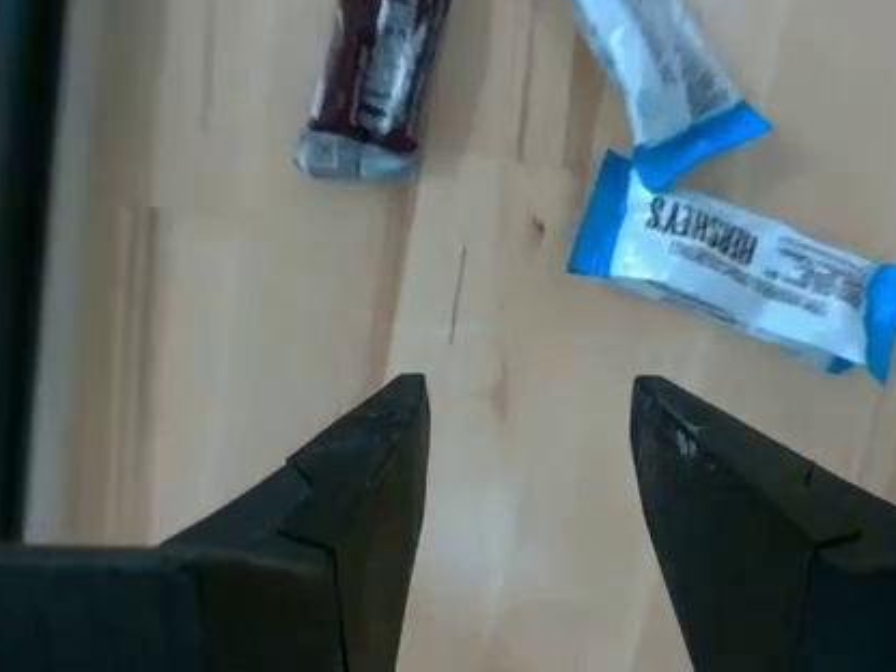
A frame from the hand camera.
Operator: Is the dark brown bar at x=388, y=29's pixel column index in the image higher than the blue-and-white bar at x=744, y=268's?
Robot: No
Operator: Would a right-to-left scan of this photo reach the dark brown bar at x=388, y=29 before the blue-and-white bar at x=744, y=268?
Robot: No
